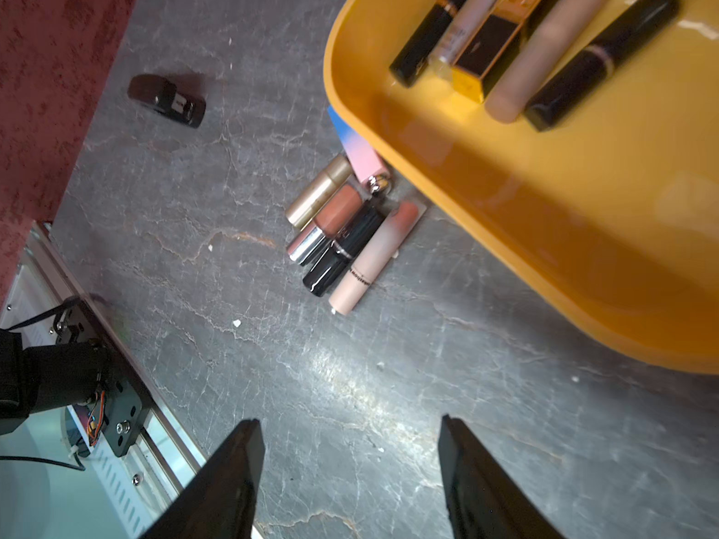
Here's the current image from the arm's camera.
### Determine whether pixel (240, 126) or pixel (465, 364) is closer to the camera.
Pixel (465, 364)

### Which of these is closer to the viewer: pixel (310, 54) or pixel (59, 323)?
Pixel (310, 54)

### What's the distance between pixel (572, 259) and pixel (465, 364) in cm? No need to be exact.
8 centimetres

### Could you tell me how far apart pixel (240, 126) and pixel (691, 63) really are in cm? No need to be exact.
33 centimetres

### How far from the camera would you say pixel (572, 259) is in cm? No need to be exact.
18 centimetres

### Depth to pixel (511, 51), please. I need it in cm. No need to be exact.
19 centimetres

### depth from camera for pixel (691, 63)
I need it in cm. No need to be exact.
17 centimetres

